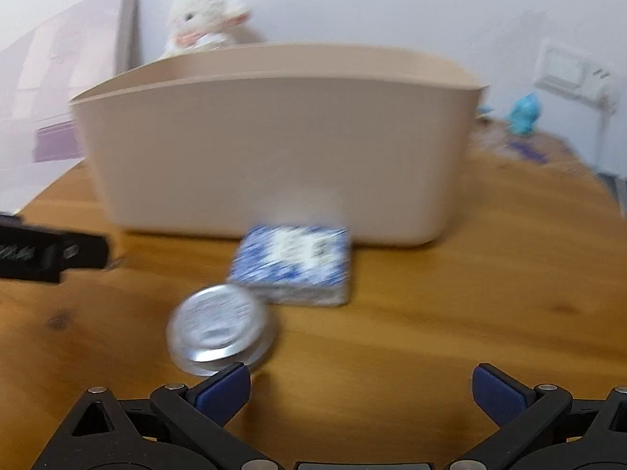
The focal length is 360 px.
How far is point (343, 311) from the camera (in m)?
0.201
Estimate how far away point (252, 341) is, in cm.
15.8
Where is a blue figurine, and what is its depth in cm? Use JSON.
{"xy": [524, 113], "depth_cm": 47.1}
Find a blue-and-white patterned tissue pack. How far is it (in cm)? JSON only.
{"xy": [296, 265], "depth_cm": 19.4}
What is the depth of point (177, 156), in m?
0.178
